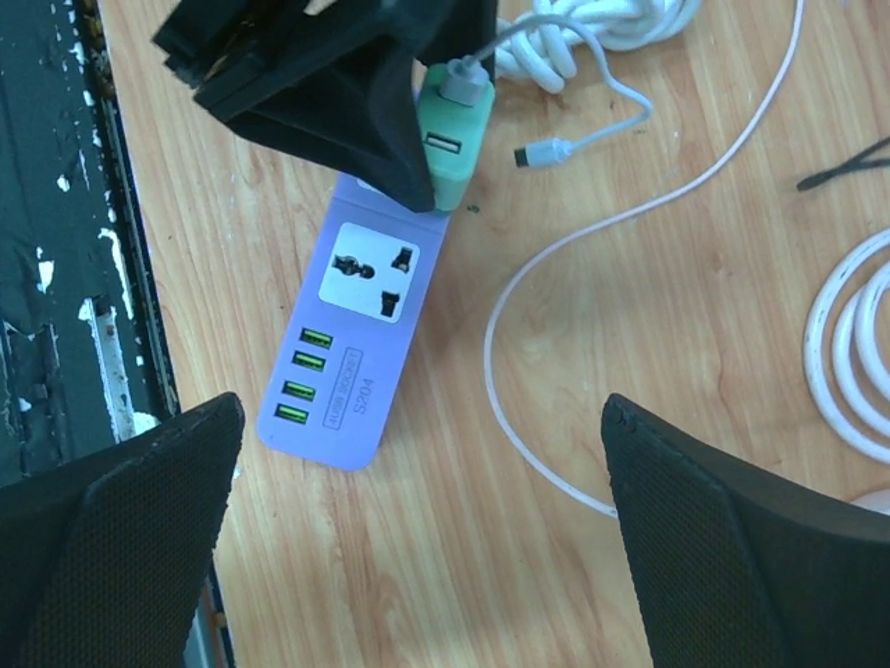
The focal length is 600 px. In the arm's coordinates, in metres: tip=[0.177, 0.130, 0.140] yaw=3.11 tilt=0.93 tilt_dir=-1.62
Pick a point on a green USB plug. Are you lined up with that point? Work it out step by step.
Green USB plug: at (451, 114)
Spot straight below the gripper: (423, 390)
Gap right in the image ≈ 0.010 m
Gap up in the image ≈ 0.096 m
Image right, in the arm's axes = (cos(yaw), sin(yaw)) = (cos(3.11), sin(3.11)) = (-1.000, 0.032)
Image up, in the arm's axes = (-sin(yaw), cos(yaw)) = (-0.032, -1.000)
Move = gap right * image right + gap up * image up = 0.010 * (-1.000, 0.032) + 0.096 * (-0.032, -1.000) = (-0.013, -0.096) m
Target = tip + move = (0.177, 0.130) + (-0.013, -0.096) = (0.164, 0.034) m
Distance to move = sqrt((-0.013)^2 + (-0.096)^2) = 0.097 m
Lined up (within 0.02 m)? 0.097 >= 0.02, so no
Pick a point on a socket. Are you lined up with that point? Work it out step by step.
Socket: at (373, 260)
Spot straight below the gripper: (423, 390)
Gap right in the image ≈ -0.020 m
Gap up in the image ≈ 0.052 m
Image right, in the arm's axes = (cos(yaw), sin(yaw)) = (cos(3.11), sin(3.11)) = (-1.000, 0.032)
Image up, in the arm's axes = (-sin(yaw), cos(yaw)) = (-0.032, -1.000)
Move = gap right * image right + gap up * image up = -0.020 * (-1.000, 0.032) + 0.052 * (-0.032, -1.000) = (0.018, -0.053) m
Target = tip + move = (0.177, 0.130) + (0.018, -0.053) = (0.195, 0.077) m
Distance to move = sqrt(0.018^2 + (-0.053)^2) = 0.056 m
Lined up (within 0.02 m)? 0.056 >= 0.02, so no
